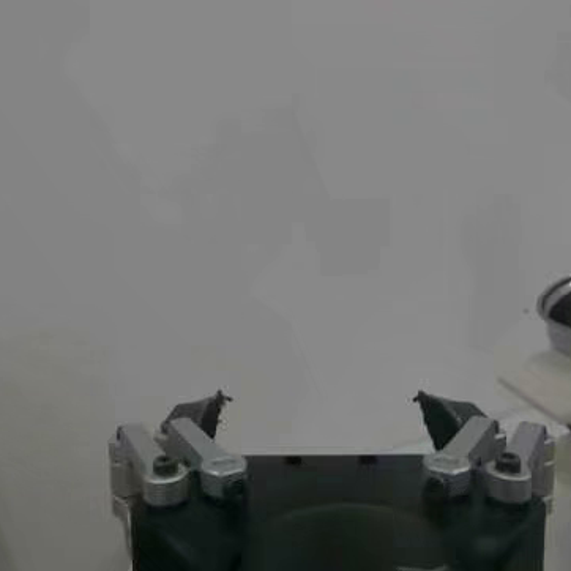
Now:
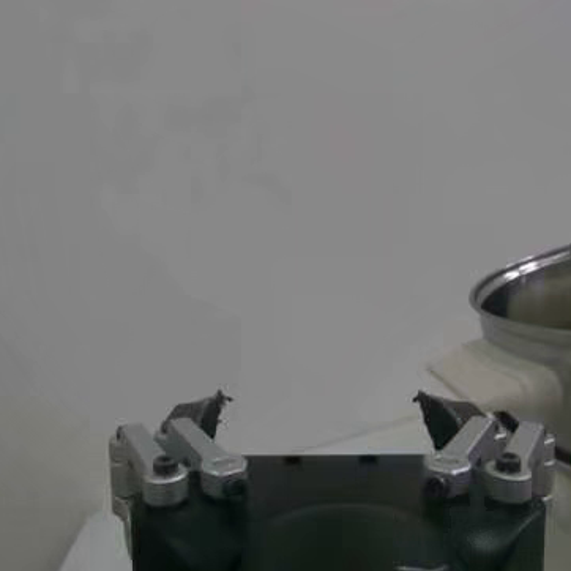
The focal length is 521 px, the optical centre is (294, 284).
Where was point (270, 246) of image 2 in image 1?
[323, 258]
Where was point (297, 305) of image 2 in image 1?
[350, 314]
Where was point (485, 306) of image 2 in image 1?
[551, 315]
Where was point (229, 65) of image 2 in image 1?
[281, 83]
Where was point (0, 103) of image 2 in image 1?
[66, 127]
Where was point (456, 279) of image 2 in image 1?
[508, 287]
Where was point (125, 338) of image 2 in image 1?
[184, 349]
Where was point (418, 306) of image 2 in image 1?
[470, 314]
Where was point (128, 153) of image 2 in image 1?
[186, 171]
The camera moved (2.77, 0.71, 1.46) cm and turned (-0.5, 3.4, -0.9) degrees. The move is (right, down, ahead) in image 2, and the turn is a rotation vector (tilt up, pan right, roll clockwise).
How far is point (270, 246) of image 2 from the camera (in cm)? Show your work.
Match in image 1: (323, 258)
Lens distortion: small
Without the rotation = (323, 258) rotated by (0.5, -3.4, 0.9) degrees = (293, 254)
Shift in x = 293 - 270 = 23 px
Pixels from centre = 293 - 294 = -1 px
Depth = (focal length * move right - pixels from centre * move ahead) / shift = (521 * 2.77 - (-1) * 1.46) / 23 = (1443.17 - (-1.46)) / 23 = 1444.63 / 23 = 62.8 cm
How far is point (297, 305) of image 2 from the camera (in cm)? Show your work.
Match in image 1: (350, 314)
Lens distortion: small
Without the rotation = (350, 314) rotated by (0.5, -3.4, 0.9) degrees = (318, 310)
Shift in x = 318 - 297 = 21 px
Pixels from centre = 318 - 294 = 24 px
Depth = (focal length * move right - pixels from centre * move ahead) / shift = (521 * 2.77 - 24 * 1.46) / 21 = (1443.17 - 35.04) / 21 = 1408.13 / 21 = 67.1 cm
